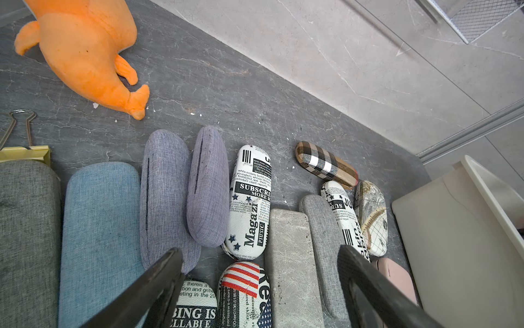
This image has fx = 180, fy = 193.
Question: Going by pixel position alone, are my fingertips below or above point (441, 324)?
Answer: The fingertips appear above point (441, 324) in the image.

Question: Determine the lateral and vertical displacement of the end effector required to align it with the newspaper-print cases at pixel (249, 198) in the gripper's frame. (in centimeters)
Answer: You'd move 1.7 cm to the left and 7.6 cm down.

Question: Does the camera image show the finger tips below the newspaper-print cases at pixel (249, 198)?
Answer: Yes.

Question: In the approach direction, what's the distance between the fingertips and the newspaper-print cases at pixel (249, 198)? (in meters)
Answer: 0.141 m ahead.

